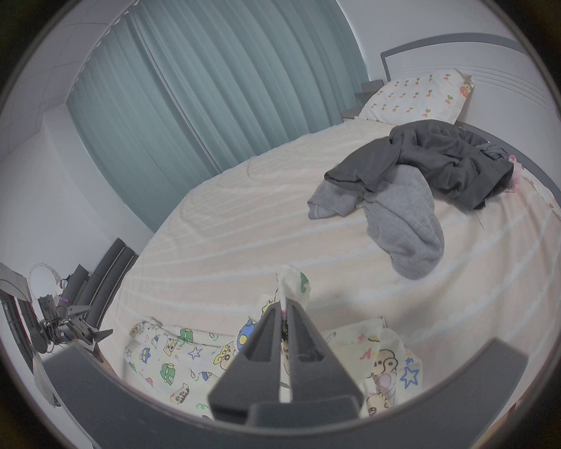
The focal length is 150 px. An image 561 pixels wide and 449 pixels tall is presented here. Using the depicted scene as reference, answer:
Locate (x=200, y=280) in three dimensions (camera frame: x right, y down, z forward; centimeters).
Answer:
(-21.0, 14.5, 35.6)

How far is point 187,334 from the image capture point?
0.23 m

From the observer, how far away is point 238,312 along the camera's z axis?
9.81 inches

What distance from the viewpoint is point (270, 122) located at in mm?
1194

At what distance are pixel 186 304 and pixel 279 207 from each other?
0.36m

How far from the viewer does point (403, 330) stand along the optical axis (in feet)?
0.43

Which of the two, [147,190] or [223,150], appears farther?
[147,190]

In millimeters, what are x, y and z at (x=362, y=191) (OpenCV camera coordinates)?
(146, -59, 246)

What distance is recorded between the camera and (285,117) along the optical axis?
1168mm

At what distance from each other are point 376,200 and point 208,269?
1.364 ft

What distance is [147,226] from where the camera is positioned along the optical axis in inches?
75.82

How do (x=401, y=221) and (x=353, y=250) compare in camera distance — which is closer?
(x=401, y=221)

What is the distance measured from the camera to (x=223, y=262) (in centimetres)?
36.7

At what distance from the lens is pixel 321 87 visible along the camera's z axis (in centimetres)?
101.1

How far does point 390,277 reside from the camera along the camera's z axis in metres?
0.19

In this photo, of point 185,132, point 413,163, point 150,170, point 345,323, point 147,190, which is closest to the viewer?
point 345,323

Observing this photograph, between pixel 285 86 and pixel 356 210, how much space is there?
1330 millimetres

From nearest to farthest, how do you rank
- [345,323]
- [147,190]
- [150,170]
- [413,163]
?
[345,323]
[413,163]
[150,170]
[147,190]

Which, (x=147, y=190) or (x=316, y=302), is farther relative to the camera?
(x=147, y=190)

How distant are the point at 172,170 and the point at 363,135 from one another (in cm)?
182.9

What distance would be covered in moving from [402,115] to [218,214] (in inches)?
36.87

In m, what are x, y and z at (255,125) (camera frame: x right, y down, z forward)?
(-0.220, -0.895, 1.208)

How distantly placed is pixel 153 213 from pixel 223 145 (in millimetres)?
1489
